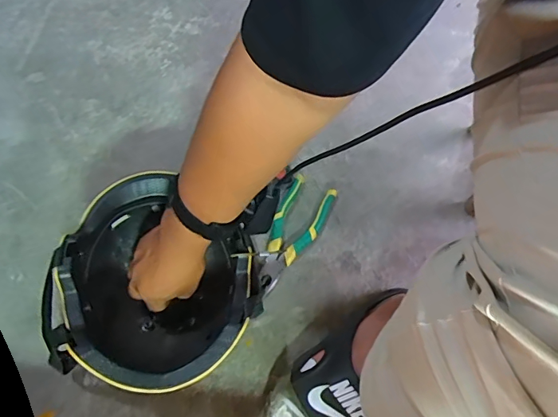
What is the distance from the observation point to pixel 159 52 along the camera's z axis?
0.814 meters

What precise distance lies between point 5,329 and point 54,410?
0.427 feet

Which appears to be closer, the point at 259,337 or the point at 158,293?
the point at 158,293

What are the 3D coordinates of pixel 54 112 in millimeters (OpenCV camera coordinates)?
(-383, -164, 758)

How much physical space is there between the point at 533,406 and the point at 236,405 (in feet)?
1.620

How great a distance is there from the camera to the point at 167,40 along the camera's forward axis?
0.826 meters

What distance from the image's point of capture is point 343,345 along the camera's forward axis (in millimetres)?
552

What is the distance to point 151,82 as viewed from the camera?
2.575 feet

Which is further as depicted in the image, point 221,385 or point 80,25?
point 80,25

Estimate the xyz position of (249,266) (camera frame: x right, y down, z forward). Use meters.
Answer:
(-0.035, 0.071, 0.537)

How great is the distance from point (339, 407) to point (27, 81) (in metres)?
0.743

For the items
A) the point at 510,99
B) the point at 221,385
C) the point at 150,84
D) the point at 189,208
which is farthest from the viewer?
the point at 150,84

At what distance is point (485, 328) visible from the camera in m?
0.176

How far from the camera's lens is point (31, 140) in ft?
2.413

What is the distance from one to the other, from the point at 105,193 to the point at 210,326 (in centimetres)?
21.4

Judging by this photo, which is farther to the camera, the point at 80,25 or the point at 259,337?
the point at 80,25

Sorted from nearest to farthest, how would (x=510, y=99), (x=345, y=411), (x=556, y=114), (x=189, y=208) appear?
1. (x=556, y=114)
2. (x=510, y=99)
3. (x=189, y=208)
4. (x=345, y=411)

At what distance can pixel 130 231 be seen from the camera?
1.949 ft

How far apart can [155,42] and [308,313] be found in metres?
0.568

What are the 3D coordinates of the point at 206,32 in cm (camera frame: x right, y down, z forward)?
(-13.5, -33.1, 83.2)

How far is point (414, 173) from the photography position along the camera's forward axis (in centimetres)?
71.6

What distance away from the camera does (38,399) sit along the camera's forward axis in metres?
0.588

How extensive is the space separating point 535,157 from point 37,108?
2.590 ft
